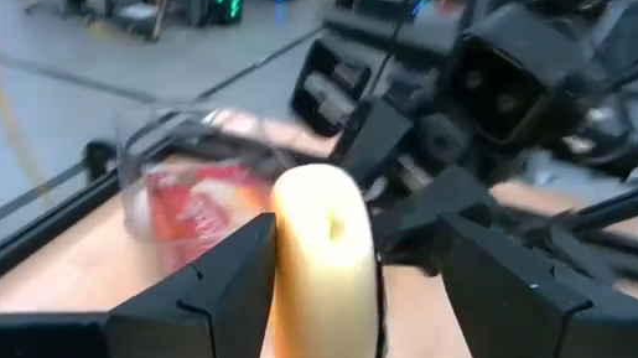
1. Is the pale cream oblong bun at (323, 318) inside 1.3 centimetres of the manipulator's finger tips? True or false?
false
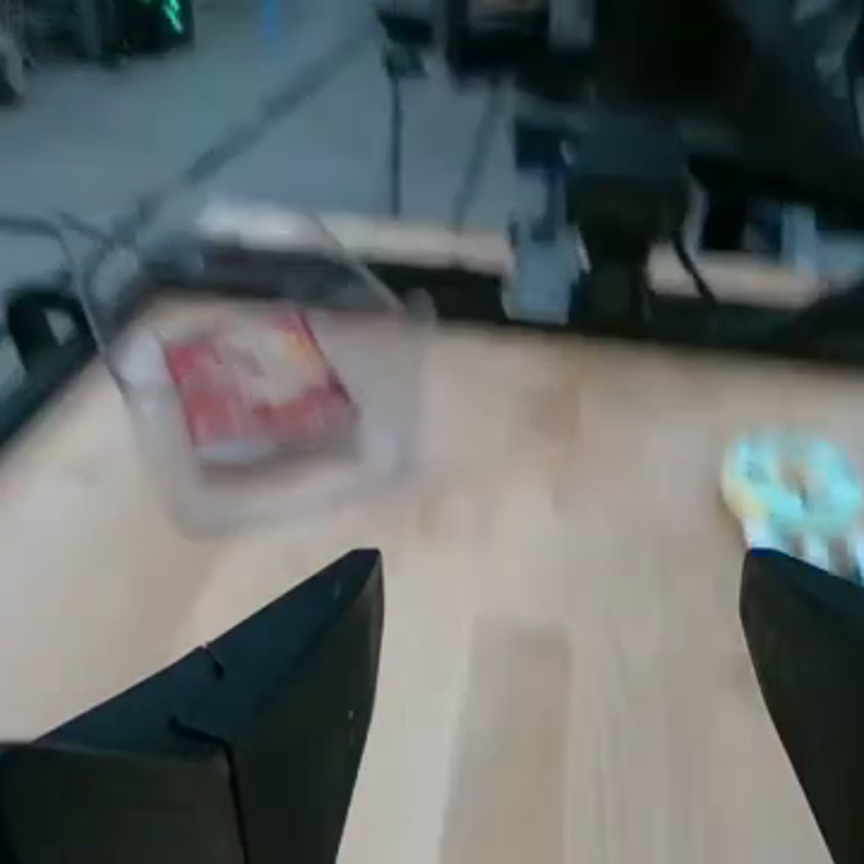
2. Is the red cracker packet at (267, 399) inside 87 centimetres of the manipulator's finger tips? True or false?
true
